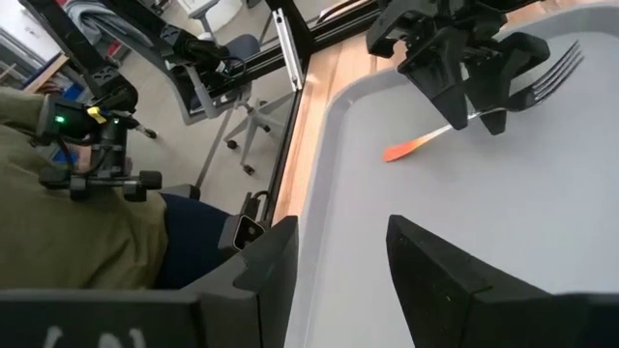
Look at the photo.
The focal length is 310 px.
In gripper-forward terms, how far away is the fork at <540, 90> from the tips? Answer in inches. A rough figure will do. 8 inches
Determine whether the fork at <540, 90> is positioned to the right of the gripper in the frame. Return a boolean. true
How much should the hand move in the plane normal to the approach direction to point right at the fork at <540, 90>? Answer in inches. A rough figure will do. right by 8 inches / up by 1 inch
